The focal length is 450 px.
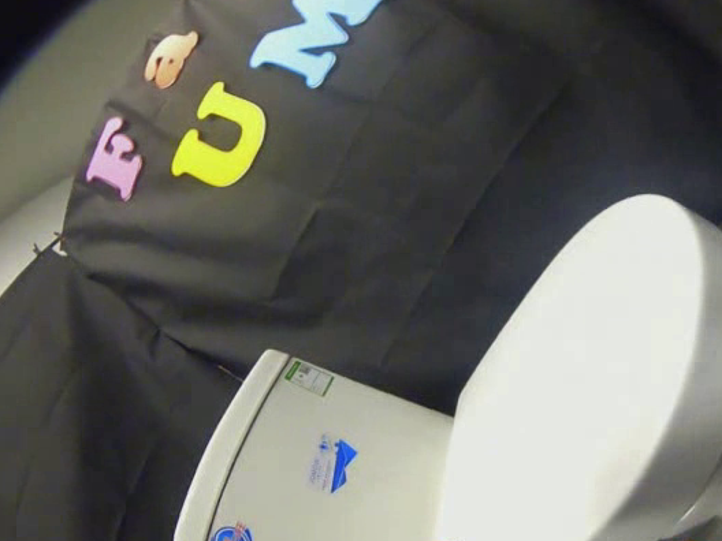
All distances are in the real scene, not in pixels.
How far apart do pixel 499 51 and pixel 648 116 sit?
0.369m

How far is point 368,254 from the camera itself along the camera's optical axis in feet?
3.714

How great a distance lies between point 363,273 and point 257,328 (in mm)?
379

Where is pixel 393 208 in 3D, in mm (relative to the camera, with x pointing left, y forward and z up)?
(-68, 1072, 167)

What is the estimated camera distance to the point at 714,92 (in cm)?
70.8

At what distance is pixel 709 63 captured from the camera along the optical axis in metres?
0.694

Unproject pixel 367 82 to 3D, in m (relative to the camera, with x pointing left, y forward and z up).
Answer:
(0.043, 1.009, 0.512)

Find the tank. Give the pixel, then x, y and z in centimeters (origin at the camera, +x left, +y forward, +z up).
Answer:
(309, 474), at (7.8, 46.8, -25.1)

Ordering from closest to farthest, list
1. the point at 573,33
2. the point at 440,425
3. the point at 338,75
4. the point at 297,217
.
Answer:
the point at 440,425
the point at 573,33
the point at 338,75
the point at 297,217

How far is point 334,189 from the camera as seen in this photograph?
111.8 cm

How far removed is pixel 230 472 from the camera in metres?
0.451

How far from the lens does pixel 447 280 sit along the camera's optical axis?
3.528 feet

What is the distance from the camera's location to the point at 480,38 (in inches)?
34.44

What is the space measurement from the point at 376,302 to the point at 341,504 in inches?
29.70

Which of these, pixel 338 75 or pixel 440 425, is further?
pixel 338 75

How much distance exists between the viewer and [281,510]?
0.423 m

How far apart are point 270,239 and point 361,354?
17.33 inches

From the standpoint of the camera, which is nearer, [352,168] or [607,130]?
[607,130]
